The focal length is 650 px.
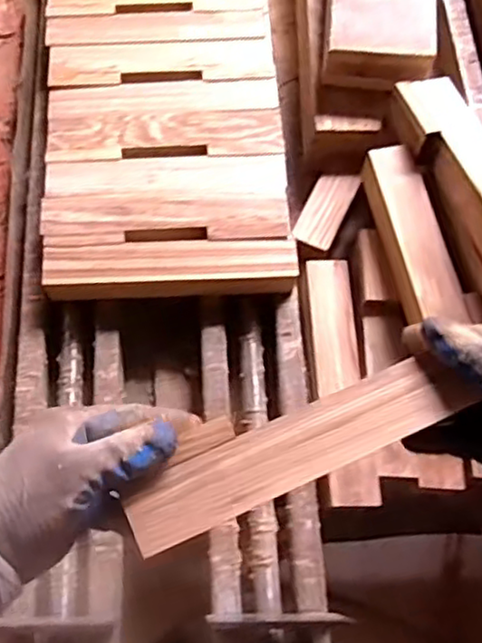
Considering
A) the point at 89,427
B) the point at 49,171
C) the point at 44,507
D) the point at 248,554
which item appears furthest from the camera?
the point at 49,171

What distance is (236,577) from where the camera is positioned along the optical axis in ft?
1.930

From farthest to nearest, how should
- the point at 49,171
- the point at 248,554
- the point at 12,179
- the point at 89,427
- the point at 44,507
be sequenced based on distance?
the point at 12,179
the point at 49,171
the point at 248,554
the point at 89,427
the point at 44,507

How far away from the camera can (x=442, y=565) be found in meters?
1.375

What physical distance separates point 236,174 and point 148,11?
0.807 ft

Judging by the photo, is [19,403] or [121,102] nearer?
[19,403]

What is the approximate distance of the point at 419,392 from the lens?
42.5cm

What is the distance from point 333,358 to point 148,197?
0.250m

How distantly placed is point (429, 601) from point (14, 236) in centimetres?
113.0

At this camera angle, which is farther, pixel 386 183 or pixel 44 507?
pixel 386 183

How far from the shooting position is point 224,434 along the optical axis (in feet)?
1.338

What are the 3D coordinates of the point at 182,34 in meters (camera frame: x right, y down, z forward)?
(-0.069, -0.330, 0.750)

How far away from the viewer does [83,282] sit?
2.095 feet

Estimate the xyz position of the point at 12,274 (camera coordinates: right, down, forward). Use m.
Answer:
(-0.251, -0.052, 0.691)

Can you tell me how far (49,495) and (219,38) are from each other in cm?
58.9

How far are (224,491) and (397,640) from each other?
1154 millimetres

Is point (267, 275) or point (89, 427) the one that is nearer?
point (89, 427)

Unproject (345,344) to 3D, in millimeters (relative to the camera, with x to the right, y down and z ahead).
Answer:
(103, 23, 675)

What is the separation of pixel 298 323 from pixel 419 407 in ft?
0.891

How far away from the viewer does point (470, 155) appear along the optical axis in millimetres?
654

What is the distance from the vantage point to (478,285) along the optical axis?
643 mm

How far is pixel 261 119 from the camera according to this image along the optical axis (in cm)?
70.6

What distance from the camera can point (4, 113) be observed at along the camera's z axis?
798 millimetres
